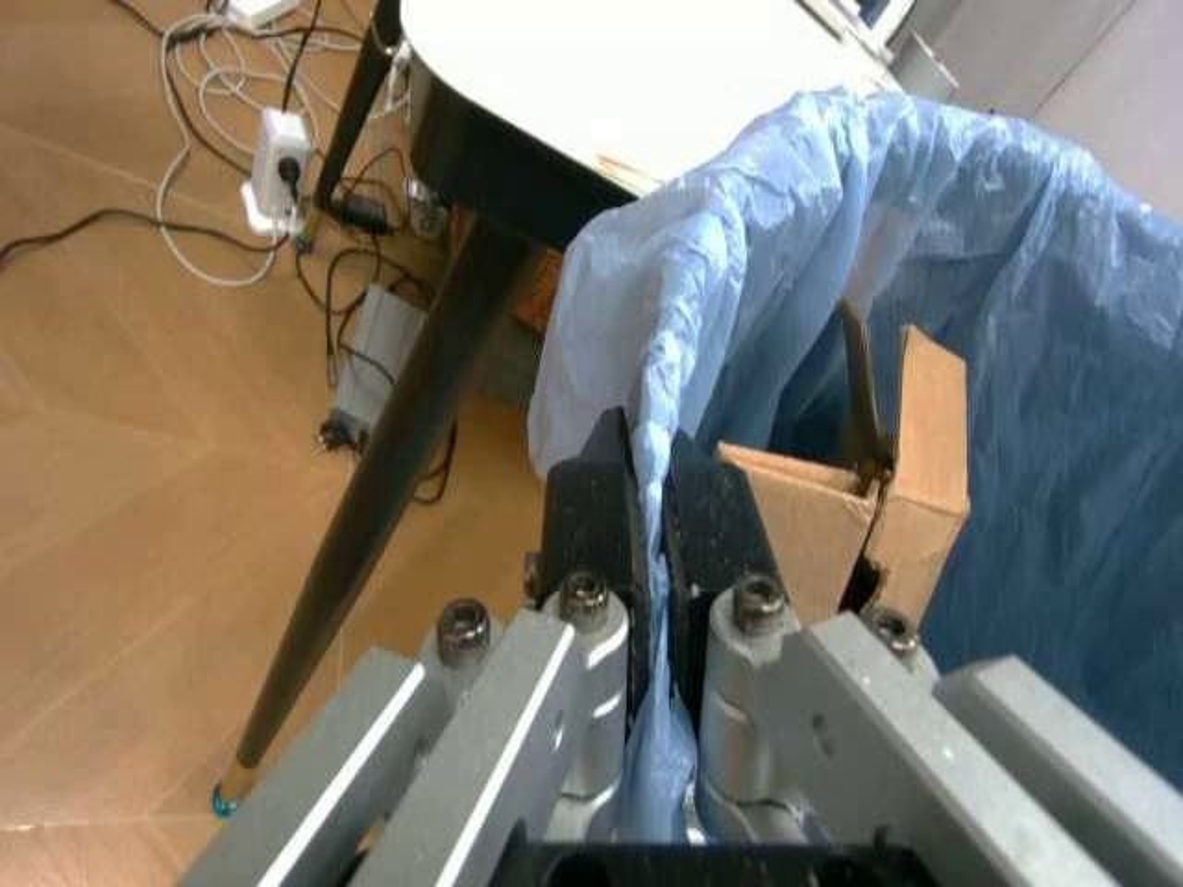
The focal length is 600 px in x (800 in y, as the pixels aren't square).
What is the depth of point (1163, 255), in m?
0.194
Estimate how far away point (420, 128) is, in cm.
25.1
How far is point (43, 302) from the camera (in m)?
0.832
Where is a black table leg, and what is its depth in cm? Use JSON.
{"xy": [477, 285], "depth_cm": 35.9}
